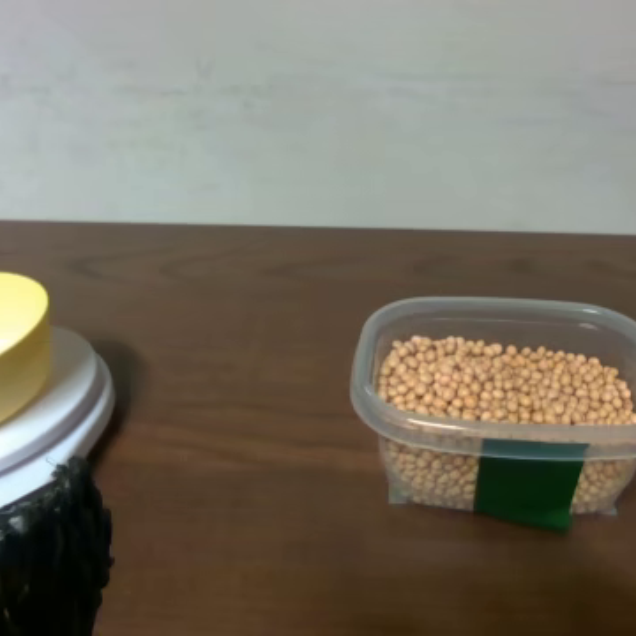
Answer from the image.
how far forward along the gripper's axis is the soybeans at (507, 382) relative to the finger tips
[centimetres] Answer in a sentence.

The along-axis distance from the fingertips to the soybeans at (507, 382) works out to 19cm.

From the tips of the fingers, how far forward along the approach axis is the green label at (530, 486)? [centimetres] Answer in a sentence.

The forward offset of the green label at (530, 486) from the gripper's fingertips along the gripper's axis is 14cm.

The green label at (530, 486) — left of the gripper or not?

No

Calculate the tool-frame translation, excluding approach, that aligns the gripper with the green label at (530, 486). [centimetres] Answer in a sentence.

To line the gripper up with the green label at (530, 486) in its own frame, it should move 7cm right and 12cm down.

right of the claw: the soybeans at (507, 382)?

Yes

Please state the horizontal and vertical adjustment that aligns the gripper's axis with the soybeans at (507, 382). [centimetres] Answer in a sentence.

The alignment correction needed for the soybeans at (507, 382) in the tool frame is 7cm right and 9cm down.

